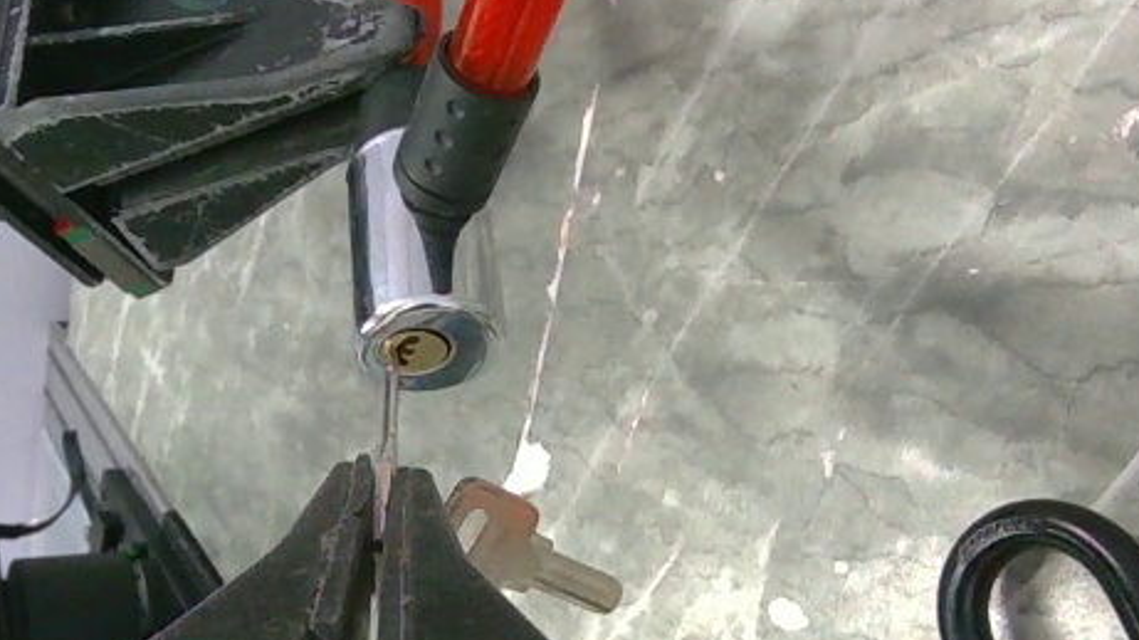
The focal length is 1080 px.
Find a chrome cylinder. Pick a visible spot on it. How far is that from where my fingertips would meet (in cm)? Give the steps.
Where the fingertips would meet: at (382, 490), depth ≈ 14.9 cm
Chrome cylinder: at (431, 312), depth ≈ 16.8 cm
Ahead = object depth − fingertip depth = 16.8 − 14.9 = 1.9 cm
Right of the fingertips ≈ 0.7 cm
Down from the fingertips ≈ -2.5 cm
Total distance = √(ahead² + right² + down²) = √(1.9² + 0.7² + (-2.5)²) = 3.2 cm
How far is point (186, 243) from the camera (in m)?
0.235
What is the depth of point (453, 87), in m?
0.154
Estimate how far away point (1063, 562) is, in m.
0.147
